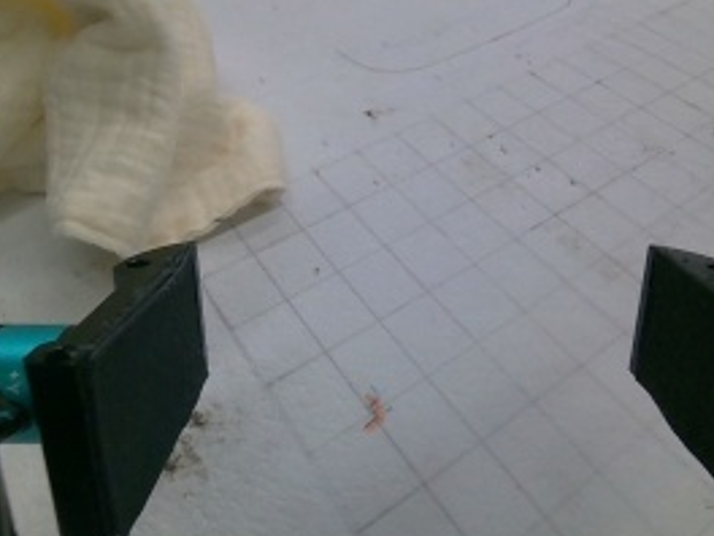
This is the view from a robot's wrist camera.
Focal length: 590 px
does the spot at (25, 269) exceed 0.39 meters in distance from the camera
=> no
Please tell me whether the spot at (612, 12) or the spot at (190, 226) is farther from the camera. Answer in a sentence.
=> I'd go with the spot at (612, 12).
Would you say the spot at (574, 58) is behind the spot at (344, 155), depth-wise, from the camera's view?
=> yes
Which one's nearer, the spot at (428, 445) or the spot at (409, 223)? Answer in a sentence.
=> The spot at (428, 445) is closer.
